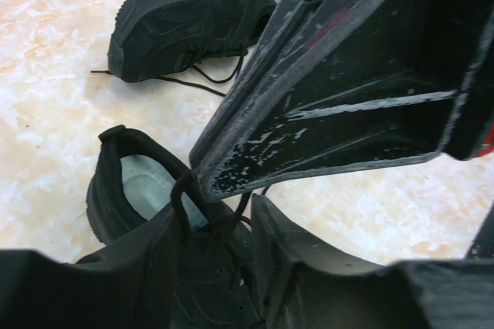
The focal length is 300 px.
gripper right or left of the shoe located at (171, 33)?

Right.

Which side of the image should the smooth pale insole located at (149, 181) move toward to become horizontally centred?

Right.

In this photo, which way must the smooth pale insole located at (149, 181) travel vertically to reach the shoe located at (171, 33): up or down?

Up.

